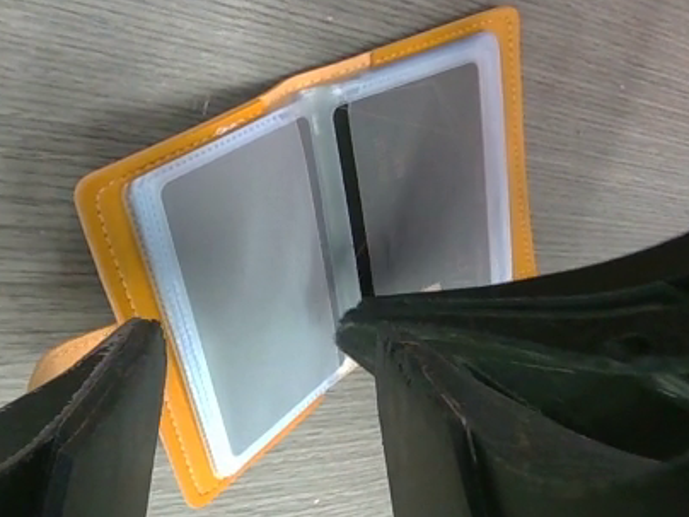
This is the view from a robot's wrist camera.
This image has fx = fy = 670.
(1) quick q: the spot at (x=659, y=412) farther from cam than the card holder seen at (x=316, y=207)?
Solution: No
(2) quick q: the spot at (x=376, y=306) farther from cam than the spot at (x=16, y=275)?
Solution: Yes
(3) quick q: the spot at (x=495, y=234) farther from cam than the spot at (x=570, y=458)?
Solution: Yes
